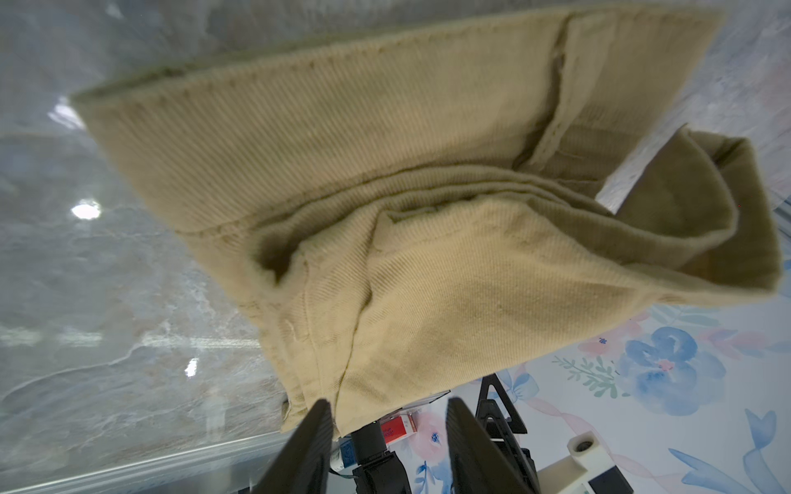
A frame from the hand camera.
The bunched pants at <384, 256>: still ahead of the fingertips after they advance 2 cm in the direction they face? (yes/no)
Yes.
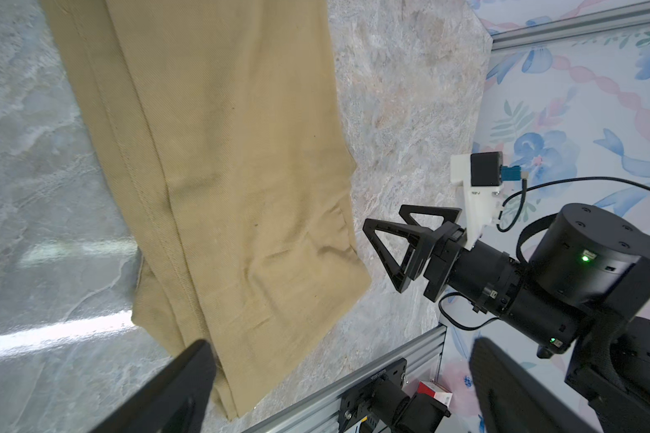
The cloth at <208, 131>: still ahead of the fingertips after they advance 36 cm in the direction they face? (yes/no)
No.
